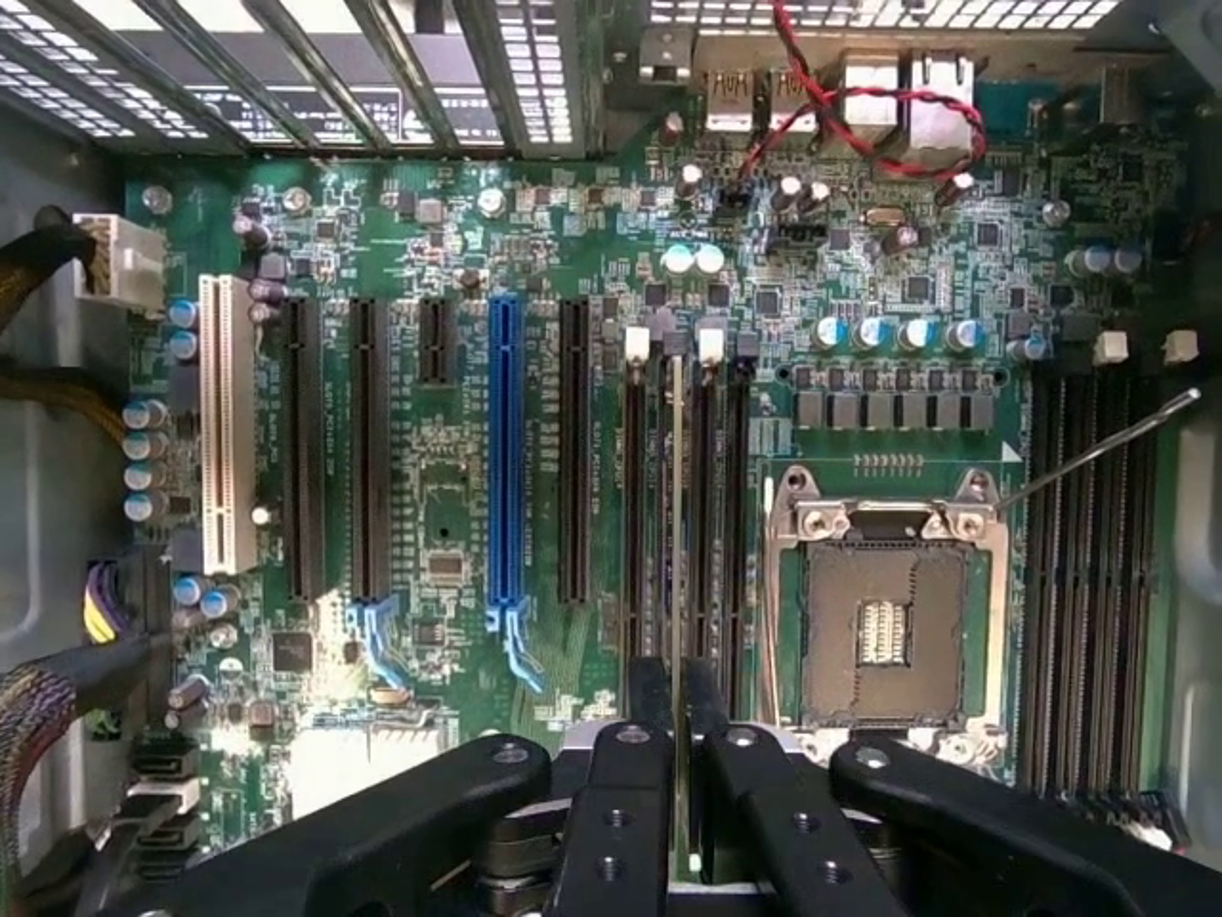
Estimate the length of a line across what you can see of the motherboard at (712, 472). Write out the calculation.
Real size ≈ 27.0 cm
Endpoints: (128, 508), (1029, 453)
Apparent size = √((1029 − 128)² + (508 − 453)²) = 903 px
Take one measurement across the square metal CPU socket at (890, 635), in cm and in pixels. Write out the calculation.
Real size ≈ 4.8 cm
Endpoints: (807, 633), (960, 638)
Apparent size = √((960 − 807)² + (638 − 633)²) = 153 px
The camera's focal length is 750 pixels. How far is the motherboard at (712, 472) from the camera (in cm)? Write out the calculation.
Depth = focal length × real size ÷ apparent size = 750 × 27.0 ÷ 903 = 22.4 cm
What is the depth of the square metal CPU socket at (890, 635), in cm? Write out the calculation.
Depth = focal length × real size ÷ apparent size = 750 × 4.8 ÷ 153 = 23.5 cm
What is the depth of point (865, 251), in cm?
22.4
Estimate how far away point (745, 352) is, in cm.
20.6
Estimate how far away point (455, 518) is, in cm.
22.8
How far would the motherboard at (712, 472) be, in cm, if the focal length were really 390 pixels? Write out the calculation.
Depth = focal length × real size ÷ apparent size = 390 × 27.0 ÷ 903 = 11.7 cm
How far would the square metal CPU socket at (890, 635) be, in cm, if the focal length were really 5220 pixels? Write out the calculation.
Depth = focal length × real size ÷ apparent size = 5220 × 4.8 ÷ 153 = 163.8 cm
